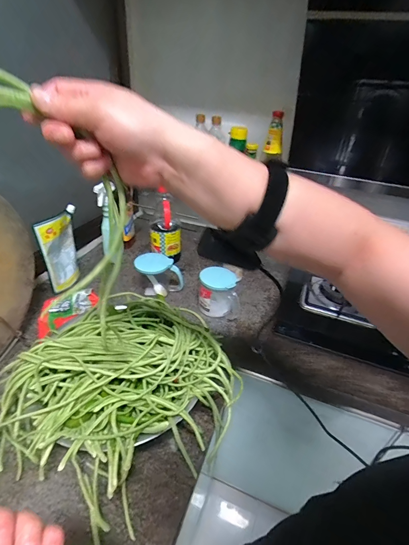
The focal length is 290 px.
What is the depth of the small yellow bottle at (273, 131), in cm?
87.9
